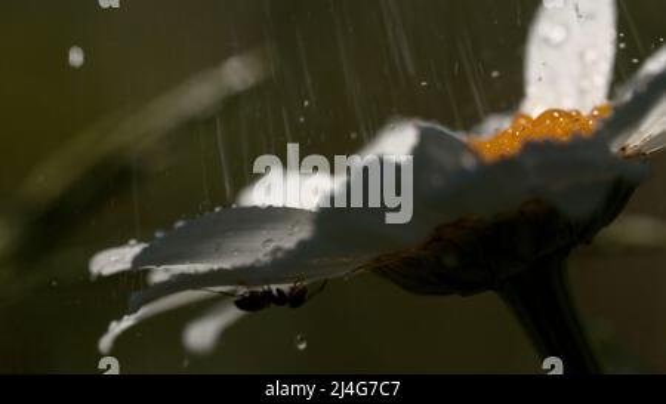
So how far away from us is the spot at [595, 93] in this picture?
The camera is 124 mm from the spot at [595, 93].
distance camera the black ant
Its depth is about 102 mm.
What's the camera's distance to the white petal located at [323, 237]?
Estimated at 88 mm.
Estimate the true distance between the white petal located at [323, 237] and the black ant located at [274, 298].
roughly 15 mm
Could you estimate how far the spot at [637, 104] is from the camera?
It's roughly 85 mm from the lens.
Looking at this photo, what's the depth of the spot at [395, 181]?
The spot at [395, 181] sits about 88 mm away.
